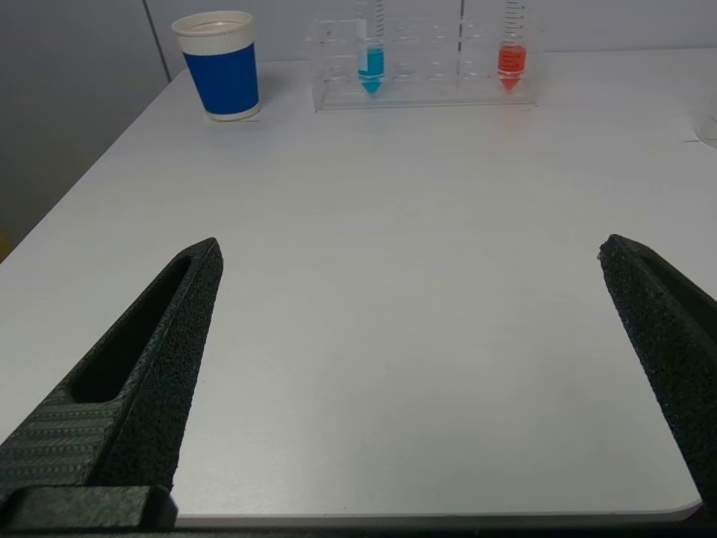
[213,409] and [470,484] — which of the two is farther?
[213,409]

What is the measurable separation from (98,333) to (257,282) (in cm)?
10.2

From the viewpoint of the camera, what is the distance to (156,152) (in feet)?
1.575

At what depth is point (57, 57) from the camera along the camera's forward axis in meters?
0.733

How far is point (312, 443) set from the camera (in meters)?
0.239

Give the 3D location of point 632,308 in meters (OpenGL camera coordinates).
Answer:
(0.061, -0.009, -0.104)

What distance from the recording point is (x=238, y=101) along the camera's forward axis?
51.0 cm

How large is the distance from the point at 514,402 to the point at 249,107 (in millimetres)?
417

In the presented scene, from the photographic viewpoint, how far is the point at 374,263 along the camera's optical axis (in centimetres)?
33.5

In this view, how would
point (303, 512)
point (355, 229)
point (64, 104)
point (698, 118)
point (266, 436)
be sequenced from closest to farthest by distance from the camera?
point (303, 512)
point (266, 436)
point (355, 229)
point (698, 118)
point (64, 104)

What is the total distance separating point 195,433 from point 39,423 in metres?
0.191

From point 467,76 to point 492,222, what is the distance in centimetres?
26.0

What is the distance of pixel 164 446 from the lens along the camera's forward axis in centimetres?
8.6

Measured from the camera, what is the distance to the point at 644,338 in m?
0.100

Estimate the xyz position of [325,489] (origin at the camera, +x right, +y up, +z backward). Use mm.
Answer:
(-15, -101, -222)

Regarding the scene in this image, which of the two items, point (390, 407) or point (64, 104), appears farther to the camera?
point (64, 104)

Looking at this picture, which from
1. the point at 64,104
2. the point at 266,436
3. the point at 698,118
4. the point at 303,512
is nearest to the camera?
the point at 303,512

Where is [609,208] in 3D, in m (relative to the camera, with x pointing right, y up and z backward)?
(0.195, 0.047, -0.365)

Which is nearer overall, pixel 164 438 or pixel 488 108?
pixel 164 438

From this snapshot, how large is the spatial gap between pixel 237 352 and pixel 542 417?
0.172 metres

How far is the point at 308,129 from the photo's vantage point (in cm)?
49.9

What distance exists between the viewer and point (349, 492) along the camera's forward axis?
220 mm

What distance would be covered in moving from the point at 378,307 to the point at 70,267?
22.9 cm
